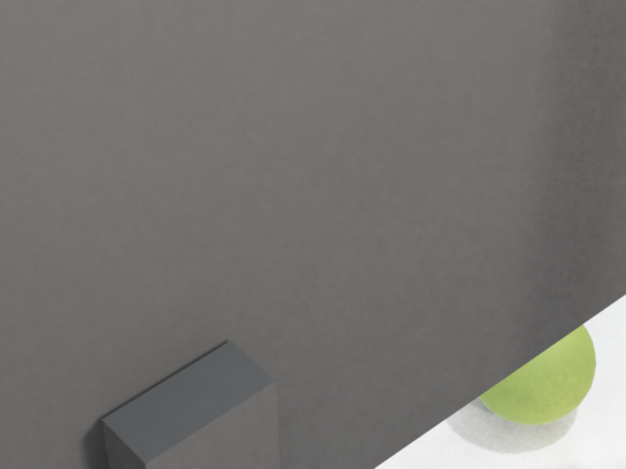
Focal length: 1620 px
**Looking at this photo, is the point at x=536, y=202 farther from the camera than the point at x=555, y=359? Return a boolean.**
False

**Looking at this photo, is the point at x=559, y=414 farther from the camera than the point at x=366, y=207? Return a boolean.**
True

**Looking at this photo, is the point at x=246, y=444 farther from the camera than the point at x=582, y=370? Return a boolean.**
False

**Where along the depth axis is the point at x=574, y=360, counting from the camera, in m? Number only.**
0.864

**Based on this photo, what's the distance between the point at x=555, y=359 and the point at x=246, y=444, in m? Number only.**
0.331

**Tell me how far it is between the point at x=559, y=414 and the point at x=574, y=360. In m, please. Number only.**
0.033

